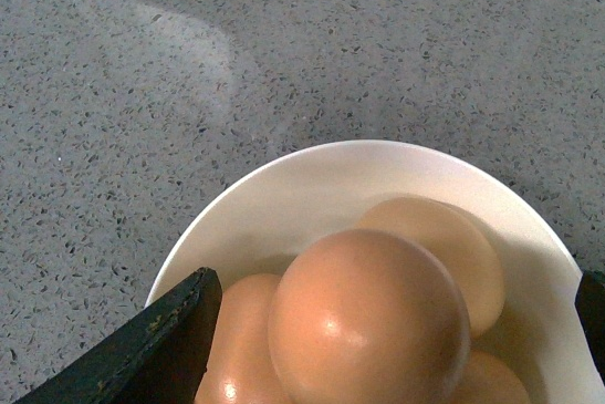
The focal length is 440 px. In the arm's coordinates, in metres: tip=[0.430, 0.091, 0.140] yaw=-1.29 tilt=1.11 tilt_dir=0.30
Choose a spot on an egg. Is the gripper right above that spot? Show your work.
Egg: at (369, 327)
Where the gripper would land: (389, 282)
Gap right in the picture ~ -0.004 m
Gap up in the picture ~ -0.014 m
Picture right, in the arm's axes = (cos(yaw), sin(yaw)) = (cos(-1.29), sin(-1.29)) = (0.277, -0.961)
Picture up, in the arm's axes = (-sin(yaw), cos(yaw)) = (0.961, 0.277)
Move = gap right * picture right + gap up * picture up = -0.004 * (0.277, -0.961) + (-0.014) * (0.961, 0.277) = (-0.015, 0.000) m
Target = tip + move = (0.430, 0.091) + (-0.015, 0.000) = (0.415, 0.091) m
Distance to move = sqrt((-0.015)**2 + 0.000**2) = 0.015 m
Lined up (within 0.02 m)? 0.015 < 0.02, so yes
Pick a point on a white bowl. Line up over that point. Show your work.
White bowl: at (303, 197)
Where the gripper would land: (389, 282)
Gap right in the picture ~ -0.025 m
Gap up in the picture ~ 0.037 m
Picture right, in the arm's axes = (cos(yaw), sin(yaw)) = (cos(-1.29), sin(-1.29)) = (0.277, -0.961)
Picture up, in the arm's axes = (-sin(yaw), cos(yaw)) = (0.961, 0.277)
Move = gap right * picture right + gap up * picture up = -0.025 * (0.277, -0.961) + 0.037 * (0.961, 0.277) = (0.029, 0.034) m
Target = tip + move = (0.430, 0.091) + (0.029, 0.034) = (0.459, 0.125) m
Distance to move = sqrt(0.029**2 + 0.034**2) = 0.045 m
Lined up before the move (within 0.02 m)? 0.045 >= 0.02, so no
